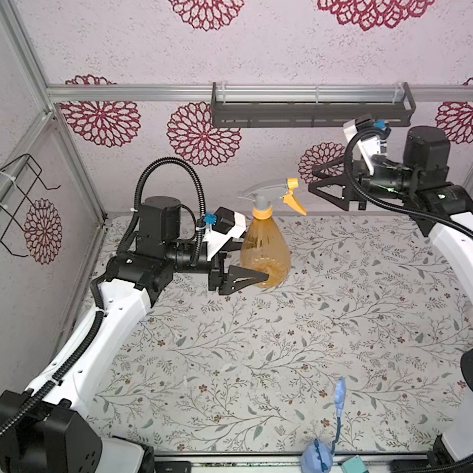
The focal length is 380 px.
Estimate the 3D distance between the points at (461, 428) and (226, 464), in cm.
46.3
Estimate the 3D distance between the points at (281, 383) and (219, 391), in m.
0.146
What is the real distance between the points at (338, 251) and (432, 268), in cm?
27.7
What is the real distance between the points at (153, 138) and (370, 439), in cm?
93.6
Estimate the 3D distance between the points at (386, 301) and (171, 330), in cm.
58.2
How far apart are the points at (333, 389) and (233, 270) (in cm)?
45.3
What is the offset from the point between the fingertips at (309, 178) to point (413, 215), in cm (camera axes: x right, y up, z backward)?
15.3, -7.5, 8.8
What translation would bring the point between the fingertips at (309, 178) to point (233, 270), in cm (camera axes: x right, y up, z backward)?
-13.3, -16.3, 7.5
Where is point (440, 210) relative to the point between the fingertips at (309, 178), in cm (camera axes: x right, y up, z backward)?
17.9, -7.1, 12.2
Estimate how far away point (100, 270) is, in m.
1.100
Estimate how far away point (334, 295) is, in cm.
104.0
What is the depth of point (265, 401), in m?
0.858
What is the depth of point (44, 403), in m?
0.415
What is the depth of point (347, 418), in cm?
83.6
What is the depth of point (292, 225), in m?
1.216
